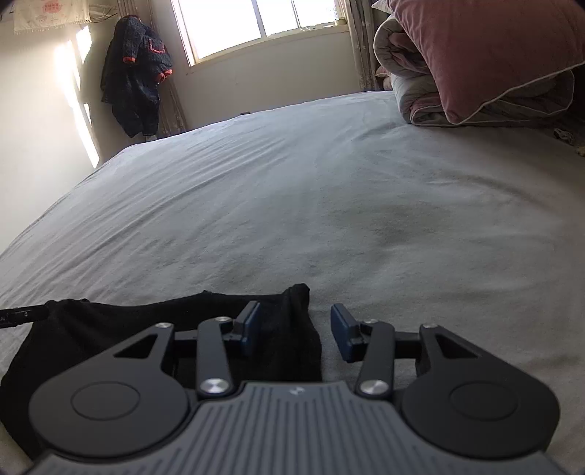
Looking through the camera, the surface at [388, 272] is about 198 millimeters away.
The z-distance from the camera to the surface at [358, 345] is 95 millimeters.
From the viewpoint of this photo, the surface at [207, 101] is 2104 millimeters away.
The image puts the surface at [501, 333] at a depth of 126 millimeters.
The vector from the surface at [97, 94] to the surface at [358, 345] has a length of 2648 millimeters.
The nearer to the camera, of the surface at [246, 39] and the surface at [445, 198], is the surface at [445, 198].
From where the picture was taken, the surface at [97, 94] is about 1609 millimeters away.
